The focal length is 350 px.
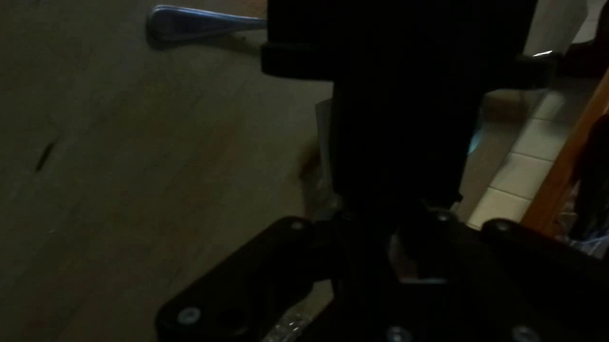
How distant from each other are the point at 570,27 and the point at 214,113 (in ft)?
2.29

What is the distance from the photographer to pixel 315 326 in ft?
0.28

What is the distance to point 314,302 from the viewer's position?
419 mm

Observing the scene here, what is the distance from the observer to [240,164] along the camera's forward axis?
12.31 inches

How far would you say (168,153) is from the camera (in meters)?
0.27

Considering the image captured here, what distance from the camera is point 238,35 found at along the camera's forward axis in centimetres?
28.2

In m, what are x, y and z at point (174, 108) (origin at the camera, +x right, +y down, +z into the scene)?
(-0.099, -0.047, 0.267)

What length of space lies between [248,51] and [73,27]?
121 mm

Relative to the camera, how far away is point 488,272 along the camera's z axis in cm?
9.2

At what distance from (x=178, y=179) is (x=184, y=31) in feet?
0.37

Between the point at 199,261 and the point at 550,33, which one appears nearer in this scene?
the point at 199,261

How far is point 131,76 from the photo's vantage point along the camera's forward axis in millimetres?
245

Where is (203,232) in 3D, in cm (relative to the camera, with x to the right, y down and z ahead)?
(-8.9, 5.4, 30.8)

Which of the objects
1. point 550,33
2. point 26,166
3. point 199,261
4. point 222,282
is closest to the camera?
point 222,282

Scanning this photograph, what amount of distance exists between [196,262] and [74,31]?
19.7 centimetres

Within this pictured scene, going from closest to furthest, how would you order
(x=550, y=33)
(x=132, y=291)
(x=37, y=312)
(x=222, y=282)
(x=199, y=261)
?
(x=222, y=282) < (x=37, y=312) < (x=132, y=291) < (x=199, y=261) < (x=550, y=33)

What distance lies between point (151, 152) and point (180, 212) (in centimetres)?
5.6

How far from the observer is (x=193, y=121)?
0.28m

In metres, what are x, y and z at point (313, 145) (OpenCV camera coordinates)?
(0.009, -0.026, 0.358)

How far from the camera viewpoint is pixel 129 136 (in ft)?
0.83

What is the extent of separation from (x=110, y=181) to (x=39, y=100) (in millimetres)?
67
